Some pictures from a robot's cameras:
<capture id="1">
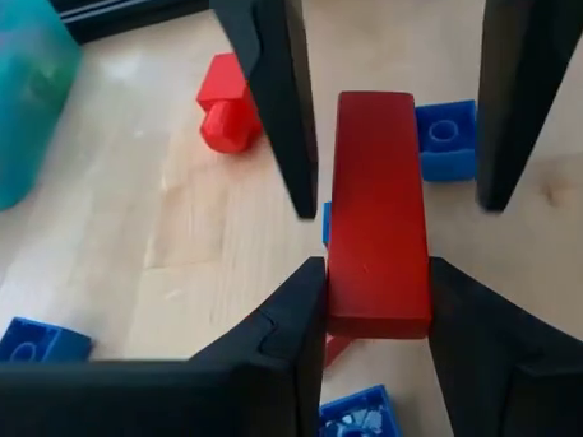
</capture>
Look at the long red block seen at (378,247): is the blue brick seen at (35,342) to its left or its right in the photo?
left
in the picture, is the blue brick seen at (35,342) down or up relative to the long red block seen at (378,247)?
down
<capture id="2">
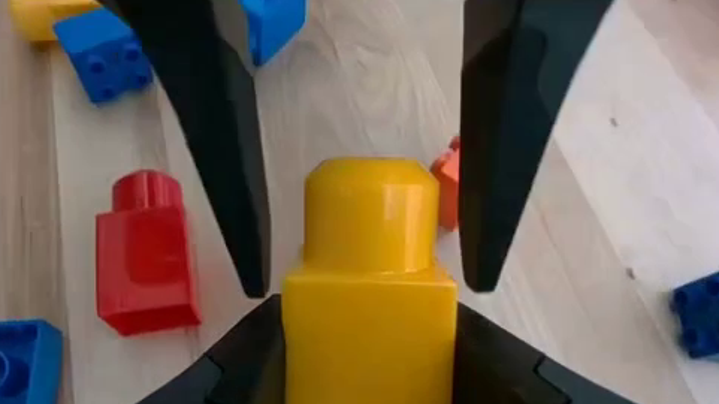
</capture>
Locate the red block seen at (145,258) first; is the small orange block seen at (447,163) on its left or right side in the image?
right
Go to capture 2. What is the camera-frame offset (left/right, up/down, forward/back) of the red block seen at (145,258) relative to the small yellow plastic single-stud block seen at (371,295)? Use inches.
2.6 in left, 0.1 in up, 3.1 in forward
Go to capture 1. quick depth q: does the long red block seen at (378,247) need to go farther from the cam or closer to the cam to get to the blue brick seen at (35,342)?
farther
